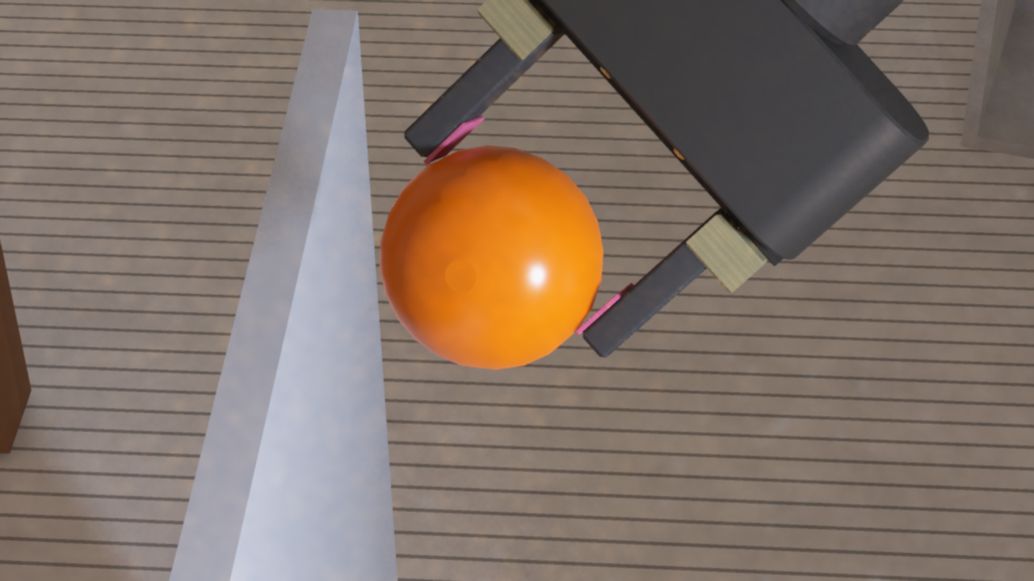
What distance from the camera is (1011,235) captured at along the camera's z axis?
2.154m

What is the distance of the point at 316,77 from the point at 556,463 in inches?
39.36

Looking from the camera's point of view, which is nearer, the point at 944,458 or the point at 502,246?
the point at 502,246

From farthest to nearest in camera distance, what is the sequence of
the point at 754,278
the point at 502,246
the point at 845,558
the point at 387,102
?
the point at 387,102 → the point at 754,278 → the point at 845,558 → the point at 502,246

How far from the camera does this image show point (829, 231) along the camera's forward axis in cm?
216.1

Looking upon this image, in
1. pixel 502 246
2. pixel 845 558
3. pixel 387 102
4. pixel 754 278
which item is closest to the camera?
pixel 502 246

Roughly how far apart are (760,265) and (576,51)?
1.697 meters

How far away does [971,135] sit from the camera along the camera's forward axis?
224.8 cm

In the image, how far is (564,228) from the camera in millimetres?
720

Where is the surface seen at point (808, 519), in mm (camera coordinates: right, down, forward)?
(239, 188, 1879)

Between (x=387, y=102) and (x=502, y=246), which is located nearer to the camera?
(x=502, y=246)

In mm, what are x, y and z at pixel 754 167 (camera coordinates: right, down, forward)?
(73, -38, 698)

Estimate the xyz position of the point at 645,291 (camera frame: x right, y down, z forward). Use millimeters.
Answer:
(41, 0, 728)

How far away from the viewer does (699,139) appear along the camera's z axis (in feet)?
2.300

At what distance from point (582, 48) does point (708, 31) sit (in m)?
0.048

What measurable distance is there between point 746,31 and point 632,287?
93 mm

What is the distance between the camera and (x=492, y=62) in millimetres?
728

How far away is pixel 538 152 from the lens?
2261 mm

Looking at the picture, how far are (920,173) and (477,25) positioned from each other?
509 mm

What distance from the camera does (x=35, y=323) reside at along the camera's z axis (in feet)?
6.812

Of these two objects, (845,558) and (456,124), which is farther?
(845,558)

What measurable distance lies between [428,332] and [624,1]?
0.122 m

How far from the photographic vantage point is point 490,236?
0.711 m
